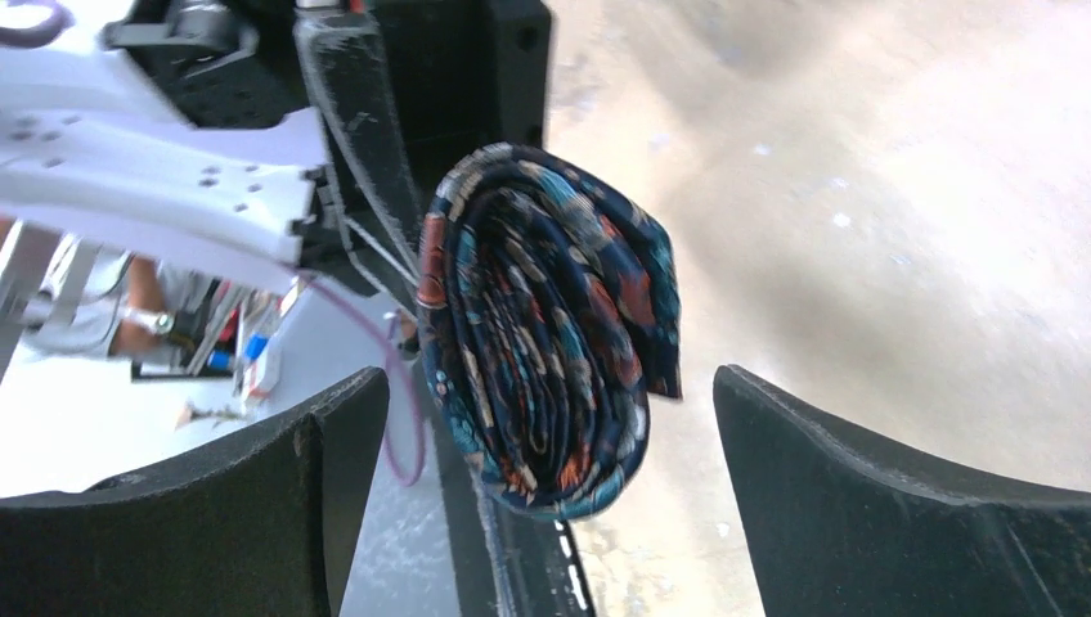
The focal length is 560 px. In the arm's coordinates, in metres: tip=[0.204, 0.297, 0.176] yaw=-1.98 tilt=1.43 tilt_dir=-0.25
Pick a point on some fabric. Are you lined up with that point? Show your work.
Fabric: pixel (547, 292)
Spot straight below the gripper: (623, 398)
Gap right in the picture ≈ -0.009 m
Gap up in the picture ≈ 0.032 m
Picture right, in the arm's axes = (cos(yaw), sin(yaw)) = (cos(-1.98), sin(-1.98)) = (-0.398, -0.917)
Picture up, in the arm's axes = (-sin(yaw), cos(yaw)) = (0.917, -0.398)
Move = gap right × picture right + gap up × picture up = -0.009 × (-0.398, -0.917) + 0.032 × (0.917, -0.398) = (0.033, -0.004) m
New position = tip + move = (0.204, 0.297) + (0.033, -0.004) = (0.237, 0.293) m
Length of the move = √(0.033² + (-0.004)²) = 0.033 m
Lined up (within 0.02 m)? 0.033 ≥ 0.02, so no
